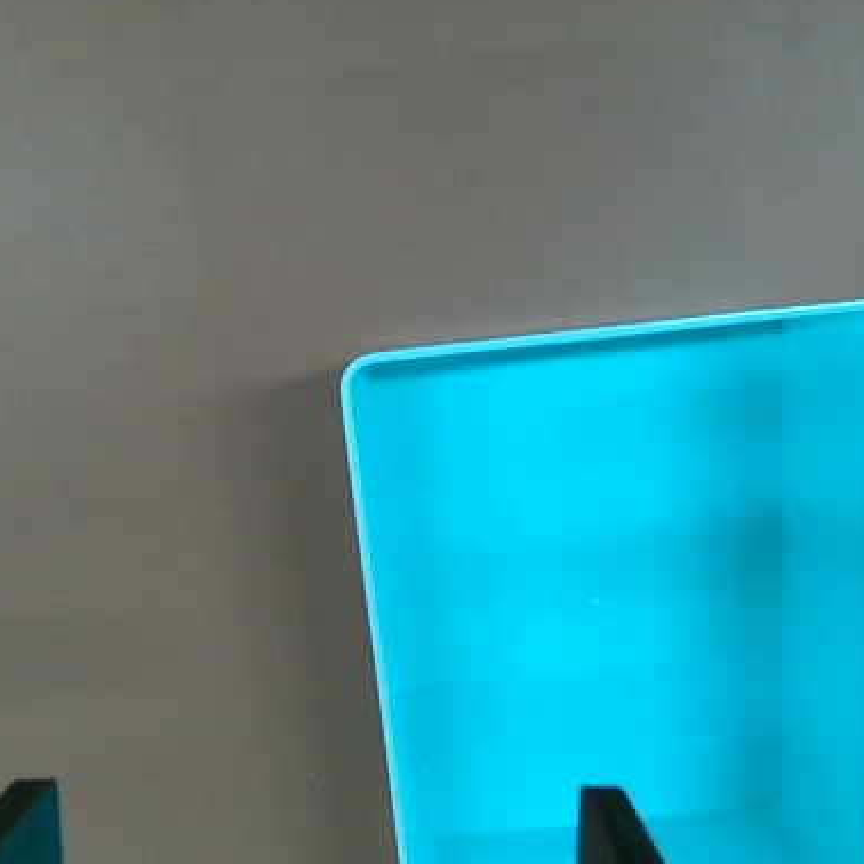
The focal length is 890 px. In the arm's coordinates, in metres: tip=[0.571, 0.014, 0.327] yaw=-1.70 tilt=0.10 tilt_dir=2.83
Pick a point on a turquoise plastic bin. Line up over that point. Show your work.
Turquoise plastic bin: pixel (632, 531)
Going straight down, the gripper lands at: (363, 514)
Offset right in the picture ≈ 0.147 m
Offset up in the picture ≈ -0.041 m
Picture right, in the arm's axes = (cos(yaw), sin(yaw)) = (cos(-1.70), sin(-1.70)) = (-0.129, -0.992)
Picture up, in the arm's axes = (-sin(yaw), cos(yaw)) = (0.992, -0.129)
Move = offset right × picture right + offset up × picture up = 0.147 × (-0.129, -0.992) + (-0.041) × (0.992, -0.129) = (-0.060, -0.141) m
Goal = tip + move = (0.571, 0.014) + (-0.060, -0.141) = (0.511, -0.127) m
Distance to move = √((-0.060)² + (-0.141)²) = 0.153 m
Lined up to begin with (within 0.02 m)? 0.153 ≥ 0.02, so no
